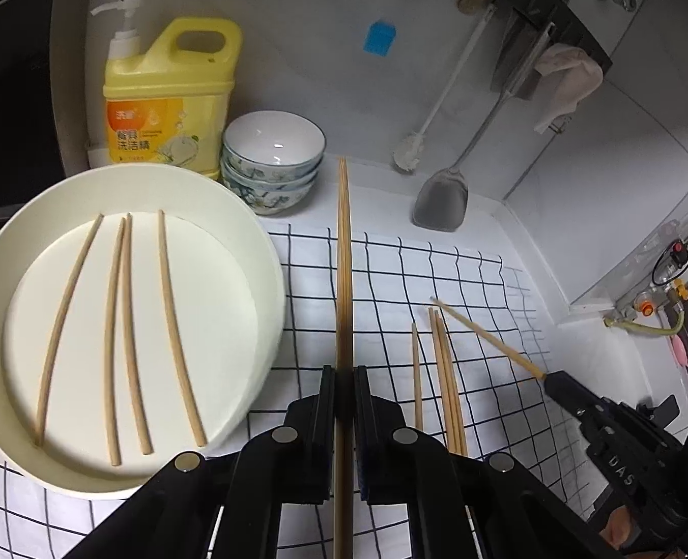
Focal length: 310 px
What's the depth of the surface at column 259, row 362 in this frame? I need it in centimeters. 21.5cm.
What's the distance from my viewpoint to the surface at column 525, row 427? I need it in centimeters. 31.7cm.
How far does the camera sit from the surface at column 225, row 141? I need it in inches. 11.6in.
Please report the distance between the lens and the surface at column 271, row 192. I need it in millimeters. 322mm.
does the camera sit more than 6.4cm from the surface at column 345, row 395 Yes.
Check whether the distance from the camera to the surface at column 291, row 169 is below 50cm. Yes.
